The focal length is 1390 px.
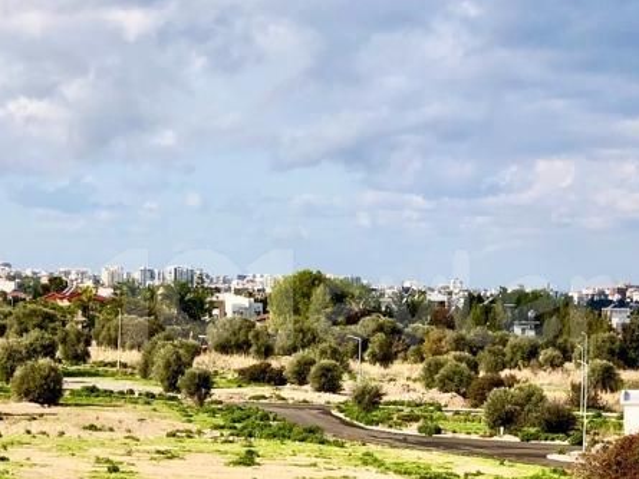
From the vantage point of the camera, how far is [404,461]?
2680 inches

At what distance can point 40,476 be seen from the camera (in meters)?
56.5

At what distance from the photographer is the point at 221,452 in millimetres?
69518

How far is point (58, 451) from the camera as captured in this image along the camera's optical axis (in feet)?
221

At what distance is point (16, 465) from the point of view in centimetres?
6023

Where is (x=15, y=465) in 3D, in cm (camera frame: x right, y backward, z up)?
(-1314, -6017, -979)

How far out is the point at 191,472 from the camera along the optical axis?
198ft

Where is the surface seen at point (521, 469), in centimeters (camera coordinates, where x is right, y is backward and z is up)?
(972, -6624, -1107)

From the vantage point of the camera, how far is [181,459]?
2586 inches

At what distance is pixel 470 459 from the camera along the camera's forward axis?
71.2 meters

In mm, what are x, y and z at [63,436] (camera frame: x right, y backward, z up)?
(-13555, -73948, -10505)

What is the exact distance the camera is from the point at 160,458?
65.7 metres
